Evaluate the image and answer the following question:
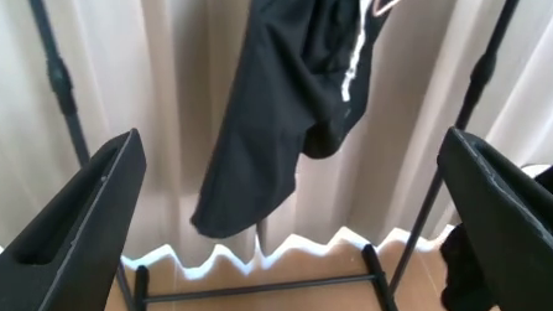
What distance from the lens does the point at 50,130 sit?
3.250 ft

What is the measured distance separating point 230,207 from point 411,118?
0.642 metres

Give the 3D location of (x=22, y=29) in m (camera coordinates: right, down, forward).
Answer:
(-0.526, -0.262, 0.819)

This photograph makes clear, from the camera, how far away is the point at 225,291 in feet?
4.223

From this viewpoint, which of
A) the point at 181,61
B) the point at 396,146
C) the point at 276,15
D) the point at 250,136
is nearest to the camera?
the point at 276,15

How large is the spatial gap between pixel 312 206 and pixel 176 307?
1.759 feet

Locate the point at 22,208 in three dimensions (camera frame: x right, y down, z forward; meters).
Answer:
(-0.754, 0.158, 1.172)

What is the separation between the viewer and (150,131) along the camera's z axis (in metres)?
1.003

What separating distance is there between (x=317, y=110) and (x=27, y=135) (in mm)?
758

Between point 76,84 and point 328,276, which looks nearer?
point 76,84

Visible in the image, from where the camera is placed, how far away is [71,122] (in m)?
0.697

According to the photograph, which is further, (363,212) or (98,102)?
(363,212)

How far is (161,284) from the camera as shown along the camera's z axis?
1.307 m

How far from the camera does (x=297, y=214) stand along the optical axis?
1376mm

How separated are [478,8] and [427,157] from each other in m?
0.453

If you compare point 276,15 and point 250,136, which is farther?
point 250,136

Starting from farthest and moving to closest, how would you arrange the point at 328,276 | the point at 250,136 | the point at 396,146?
the point at 328,276 > the point at 396,146 > the point at 250,136

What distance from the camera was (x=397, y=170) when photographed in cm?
118.5

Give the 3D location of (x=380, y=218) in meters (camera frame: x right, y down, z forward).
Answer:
(0.339, 0.207, 1.342)

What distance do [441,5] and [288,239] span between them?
2.915ft

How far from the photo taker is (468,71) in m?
1.069

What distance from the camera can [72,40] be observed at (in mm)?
820

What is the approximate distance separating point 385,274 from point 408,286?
8.5 cm
